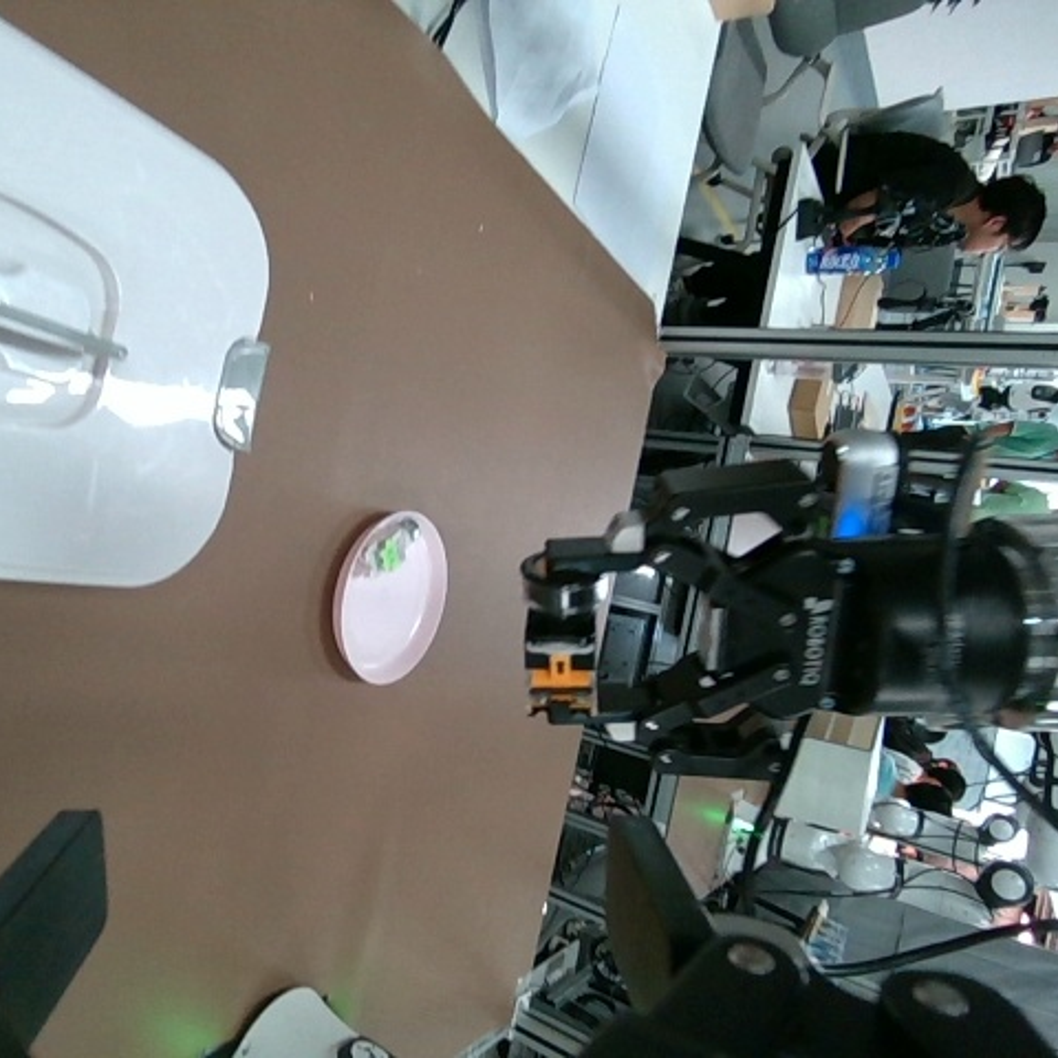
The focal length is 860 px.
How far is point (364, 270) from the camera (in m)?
0.79
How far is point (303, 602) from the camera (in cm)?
79.6
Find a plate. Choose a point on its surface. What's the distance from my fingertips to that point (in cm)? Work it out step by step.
Where the fingertips would meet: pixel (354, 861), depth ≈ 16.4 cm
Plate: pixel (389, 600), depth ≈ 88.8 cm
Forward = object depth - fingertip depth = 88.8 - 16.4 = 72.4 cm
Right of the fingertips ≈ -1.0 cm
Down from the fingertips ≈ 0.2 cm
Straight-line distance = sqrt(forward^2 + right^2 + down^2) = sqrt(72.4^2 + (-1.0)^2 + 0.2^2) = 72.4 cm
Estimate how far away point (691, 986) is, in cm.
9.9
